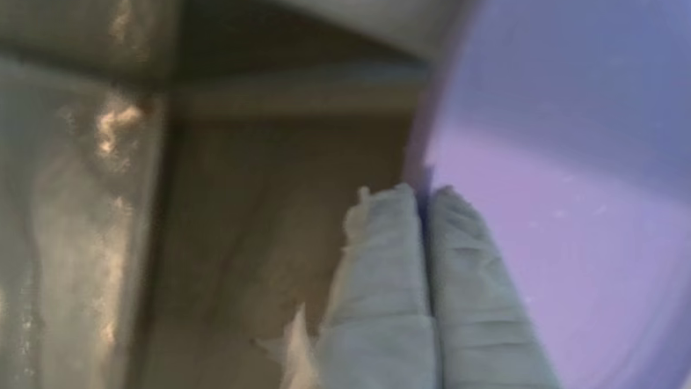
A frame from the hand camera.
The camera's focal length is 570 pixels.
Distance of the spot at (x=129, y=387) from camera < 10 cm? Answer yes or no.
No.
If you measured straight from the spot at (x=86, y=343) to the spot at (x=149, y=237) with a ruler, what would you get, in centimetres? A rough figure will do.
That's roughly 7 cm.
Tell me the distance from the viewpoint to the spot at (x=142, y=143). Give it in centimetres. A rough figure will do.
Looks like 33 cm.
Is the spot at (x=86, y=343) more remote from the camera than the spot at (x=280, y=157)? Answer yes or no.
Yes.
